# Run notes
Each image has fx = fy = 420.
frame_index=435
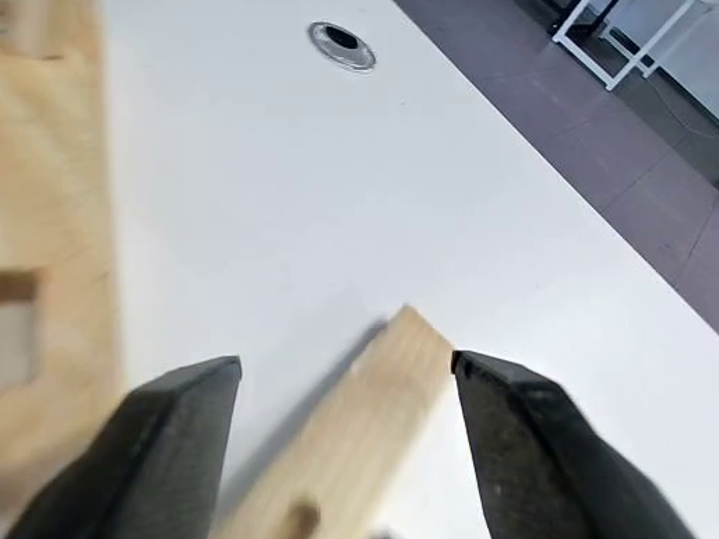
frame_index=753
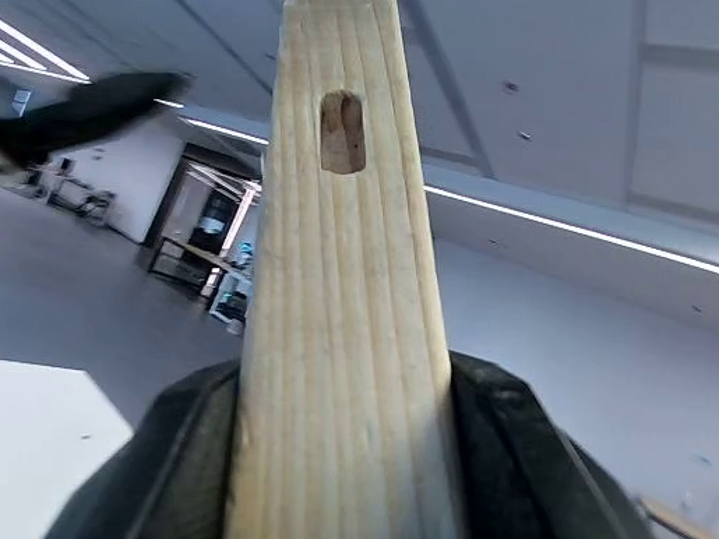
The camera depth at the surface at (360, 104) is eleven centimetres.
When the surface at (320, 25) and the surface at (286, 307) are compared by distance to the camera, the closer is the surface at (286, 307).
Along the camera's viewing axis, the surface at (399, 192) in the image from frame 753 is ten centimetres out.
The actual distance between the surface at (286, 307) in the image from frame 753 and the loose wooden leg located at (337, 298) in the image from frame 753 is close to one centimetre.
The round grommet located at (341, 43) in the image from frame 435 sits thirty-six centimetres from the camera.
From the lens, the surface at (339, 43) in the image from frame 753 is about twelve centimetres away.
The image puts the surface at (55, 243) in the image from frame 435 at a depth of fourteen centimetres.
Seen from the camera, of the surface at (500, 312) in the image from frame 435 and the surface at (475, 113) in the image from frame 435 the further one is the surface at (475, 113) in the image from frame 435.
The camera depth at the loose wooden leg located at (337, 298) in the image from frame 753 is nine centimetres.
